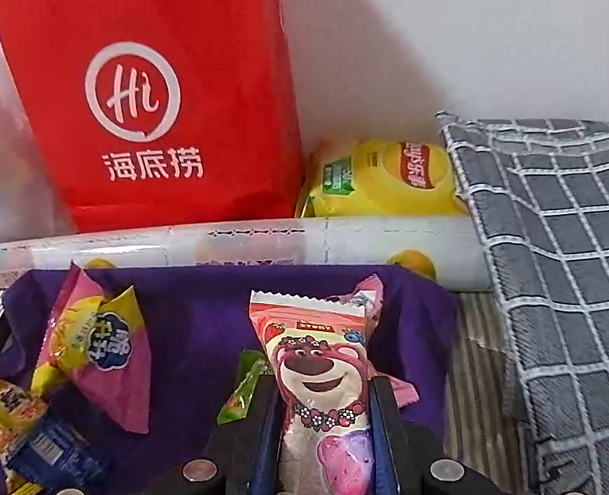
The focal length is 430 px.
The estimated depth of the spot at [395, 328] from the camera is 268 millimeters.
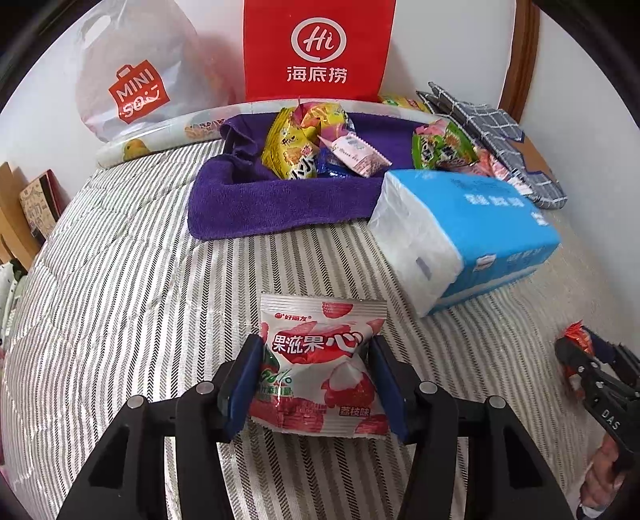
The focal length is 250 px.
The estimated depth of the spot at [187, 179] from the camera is 232 millimeters.
